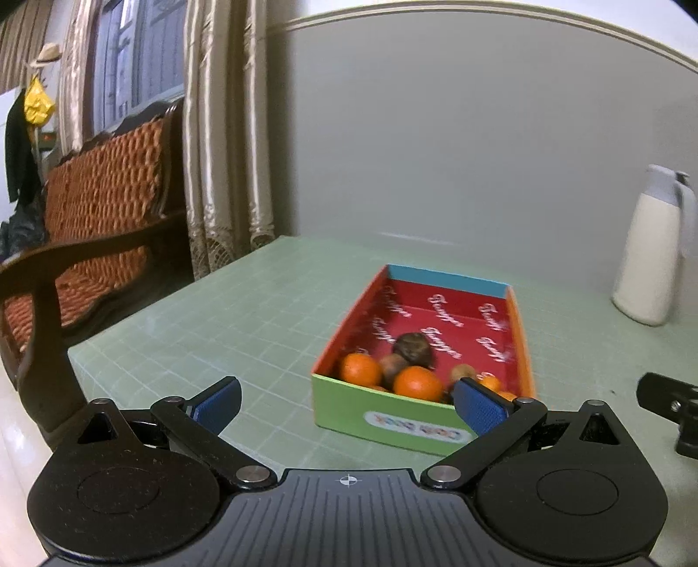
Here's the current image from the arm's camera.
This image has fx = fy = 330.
Let me know whether the spot at pixel [124, 198] is farther from the camera than 10 inches. (yes/no) -> yes
Work out how far the spot at pixel [278, 319] is from the camera's viewpoint. Roughly is fine. -> 16 inches
What's the distance to the spot at pixel [139, 83] from the camera position? Roughly is fine. -> 40 inches
Which one is less deep in the scene, the spot at pixel [204, 404] or the spot at pixel [198, 139]? -> the spot at pixel [204, 404]
How far from the camera would you say the spot at pixel [308, 354] is? Roughly is fine. -> 14 inches
